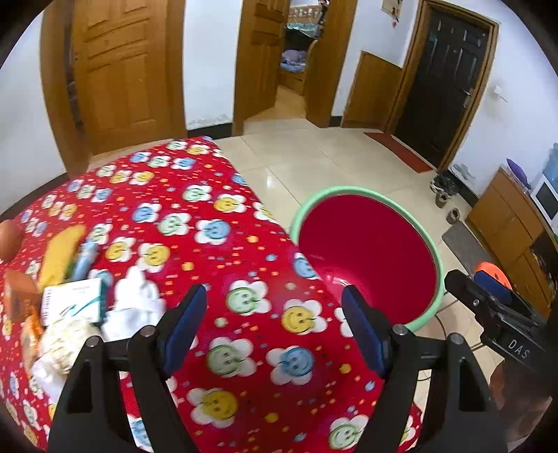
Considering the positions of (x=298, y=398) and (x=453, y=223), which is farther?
(x=453, y=223)

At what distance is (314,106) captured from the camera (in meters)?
1.87

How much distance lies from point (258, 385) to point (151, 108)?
1739 mm

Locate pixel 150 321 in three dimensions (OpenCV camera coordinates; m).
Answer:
(-0.096, 0.070, 0.133)

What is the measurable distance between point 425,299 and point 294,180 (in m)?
1.10

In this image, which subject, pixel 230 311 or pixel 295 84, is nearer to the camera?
pixel 230 311

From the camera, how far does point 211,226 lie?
23.5cm

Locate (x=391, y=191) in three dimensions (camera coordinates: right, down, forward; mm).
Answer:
(811, -272, 1340)

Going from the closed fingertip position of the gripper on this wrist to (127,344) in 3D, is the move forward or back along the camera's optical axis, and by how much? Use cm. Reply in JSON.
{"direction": "back", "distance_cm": 7.1}

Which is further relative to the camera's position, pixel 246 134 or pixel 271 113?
pixel 271 113

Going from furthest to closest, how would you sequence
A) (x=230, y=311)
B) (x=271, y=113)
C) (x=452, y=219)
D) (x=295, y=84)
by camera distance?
1. (x=295, y=84)
2. (x=271, y=113)
3. (x=452, y=219)
4. (x=230, y=311)

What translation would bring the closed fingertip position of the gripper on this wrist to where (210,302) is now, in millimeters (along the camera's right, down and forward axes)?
(-59, 30, 48)

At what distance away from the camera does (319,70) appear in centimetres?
157.9

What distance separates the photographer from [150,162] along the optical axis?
1.019 feet

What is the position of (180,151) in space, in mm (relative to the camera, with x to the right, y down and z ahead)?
(-171, -142, 339)

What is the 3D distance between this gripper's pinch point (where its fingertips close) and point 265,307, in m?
0.06

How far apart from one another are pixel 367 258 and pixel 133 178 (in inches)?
18.47

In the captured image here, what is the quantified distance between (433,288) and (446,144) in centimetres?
232.1

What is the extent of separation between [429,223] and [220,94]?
5.488 ft

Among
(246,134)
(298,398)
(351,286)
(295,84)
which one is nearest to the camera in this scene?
(351,286)

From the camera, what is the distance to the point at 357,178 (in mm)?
1375

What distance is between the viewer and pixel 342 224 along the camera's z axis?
0.38 m

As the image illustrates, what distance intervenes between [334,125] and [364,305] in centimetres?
223.5

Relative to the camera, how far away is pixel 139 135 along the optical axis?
131.5cm

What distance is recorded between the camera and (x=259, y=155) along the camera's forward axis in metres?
1.40

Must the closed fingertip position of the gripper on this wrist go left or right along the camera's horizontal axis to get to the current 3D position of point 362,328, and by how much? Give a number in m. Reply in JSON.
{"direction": "right", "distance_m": 0.038}

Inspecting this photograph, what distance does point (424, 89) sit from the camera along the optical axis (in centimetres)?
156.8
